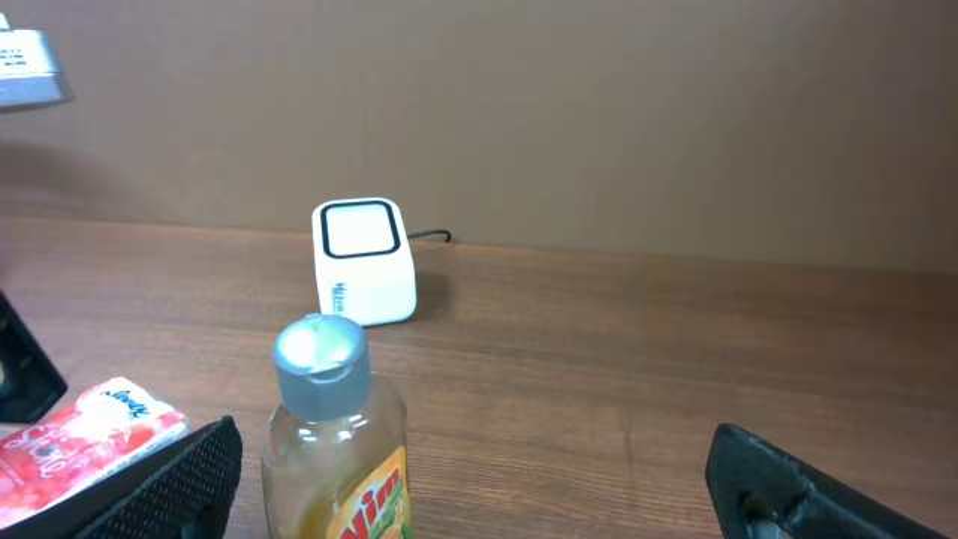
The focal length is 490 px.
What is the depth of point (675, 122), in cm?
53.1
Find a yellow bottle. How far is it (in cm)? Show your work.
Position in the image: (334, 455)
Opposite edges: (270, 432), (405, 424)
Apparent span = √((405 - 270)² + (432 - 424)²) = 135 px
Physical span ≈ 4.8 cm
Distance = focal length × physical span / apparent span = 490 × 4.8 / 135 = 17.4 cm
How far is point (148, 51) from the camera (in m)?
0.581
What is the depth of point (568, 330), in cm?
45.9
